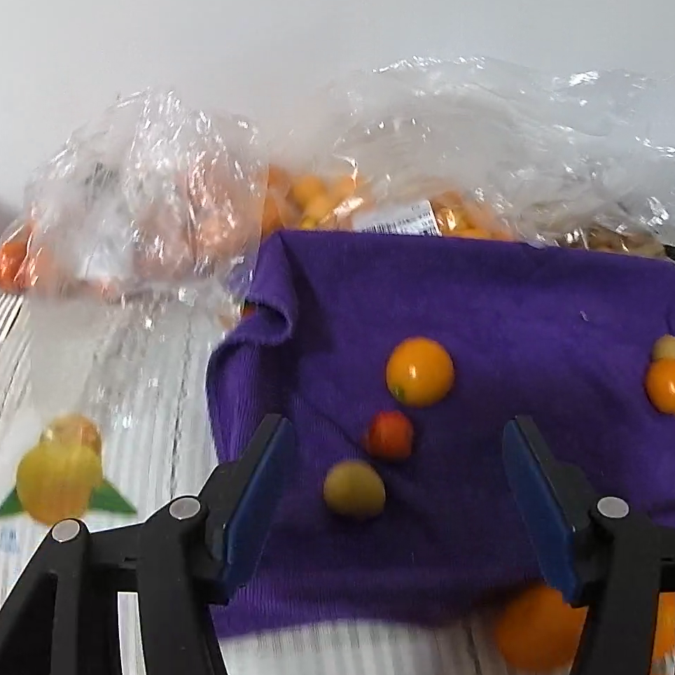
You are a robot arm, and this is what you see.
When the small orange fruit at (419,369) is spotted after the yellow fruit at (57,476) during a straight side-to-side glance across the photo, toward which side, left or right, is the glance moving? Right
If we want the small orange fruit at (419,369) and the yellow fruit at (57,476) less likely to touch, which way should the yellow fruit at (57,476) be nudged sideways in the picture, left or right? Left
